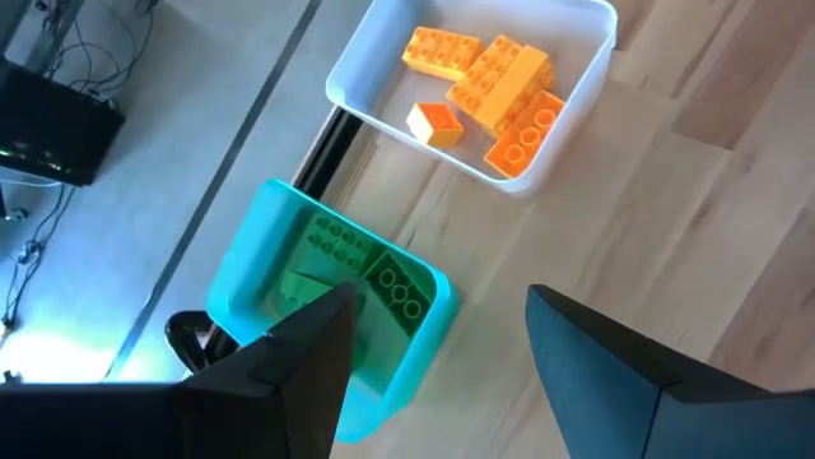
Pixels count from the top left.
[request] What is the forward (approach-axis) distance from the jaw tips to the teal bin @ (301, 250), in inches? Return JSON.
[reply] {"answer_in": 10.4}
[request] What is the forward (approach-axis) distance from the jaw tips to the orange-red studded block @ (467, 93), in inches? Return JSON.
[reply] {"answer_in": 9.6}
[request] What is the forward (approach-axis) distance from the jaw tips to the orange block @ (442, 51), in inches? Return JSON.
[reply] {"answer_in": 10.8}
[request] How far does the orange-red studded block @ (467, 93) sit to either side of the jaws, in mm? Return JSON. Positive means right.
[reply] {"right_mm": 34}
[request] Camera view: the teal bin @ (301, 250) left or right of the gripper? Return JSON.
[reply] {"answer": "left"}
